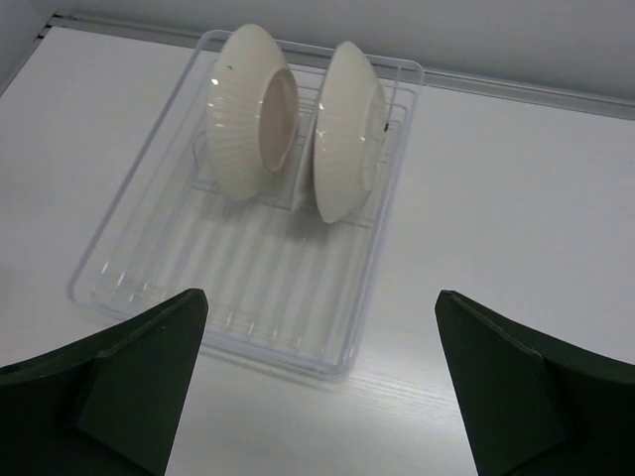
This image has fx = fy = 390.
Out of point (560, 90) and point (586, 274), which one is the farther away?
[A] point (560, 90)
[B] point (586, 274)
[A] point (560, 90)
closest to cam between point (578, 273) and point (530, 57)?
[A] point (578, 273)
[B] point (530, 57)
[A] point (578, 273)
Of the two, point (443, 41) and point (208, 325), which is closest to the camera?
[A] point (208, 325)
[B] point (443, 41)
[A] point (208, 325)
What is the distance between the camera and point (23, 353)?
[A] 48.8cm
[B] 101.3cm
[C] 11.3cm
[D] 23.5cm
[A] 48.8cm
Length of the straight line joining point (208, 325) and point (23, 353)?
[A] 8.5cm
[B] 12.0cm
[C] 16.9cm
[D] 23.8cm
[D] 23.8cm
